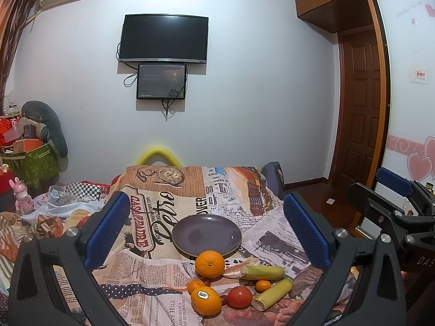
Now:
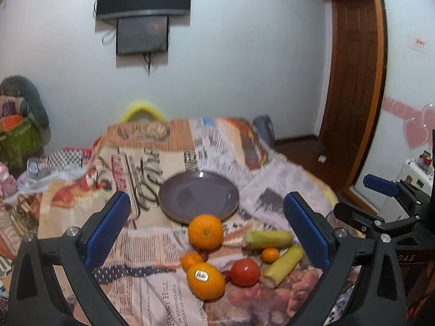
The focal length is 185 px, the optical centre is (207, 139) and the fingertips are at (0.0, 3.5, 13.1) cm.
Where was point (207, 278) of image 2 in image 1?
[207, 297]
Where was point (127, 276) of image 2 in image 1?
[141, 293]
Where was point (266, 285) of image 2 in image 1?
[256, 309]
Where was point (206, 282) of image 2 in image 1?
[206, 300]
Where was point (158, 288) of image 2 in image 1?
[166, 305]
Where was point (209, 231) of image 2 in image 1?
[212, 263]
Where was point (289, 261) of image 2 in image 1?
[279, 291]
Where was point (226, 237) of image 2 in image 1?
[227, 270]
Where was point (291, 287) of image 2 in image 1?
[278, 311]
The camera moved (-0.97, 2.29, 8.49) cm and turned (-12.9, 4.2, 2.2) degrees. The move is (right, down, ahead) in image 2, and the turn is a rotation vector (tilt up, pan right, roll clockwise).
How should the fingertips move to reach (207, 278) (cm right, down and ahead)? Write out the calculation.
Same point in image 1: (207, 297)
Lens distortion: too large to triangulate
Estimated depth: about 19.6 cm
Right of the camera: about 0.0 cm
Down from the camera: about 18.5 cm
From the fingertips = (right, down, depth) - fingertips = (0.0, 18.5, 19.6) - (0.0, 3.5, 13.1) = (0.0, 15.0, 6.5) cm
Between the fingers? no
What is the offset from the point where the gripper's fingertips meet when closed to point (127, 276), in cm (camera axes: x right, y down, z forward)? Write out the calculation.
Same point in image 1: (141, 293)
Lens distortion: too large to triangulate
Estimated depth: about 21.9 cm
Right of the camera: about -13.0 cm
Down from the camera: about 22.3 cm
From the fingertips = (right, down, depth) - fingertips = (-13.0, 22.3, 21.9) - (0.0, 3.5, 13.1) = (-13.0, 18.8, 8.8) cm
Between the fingers? no
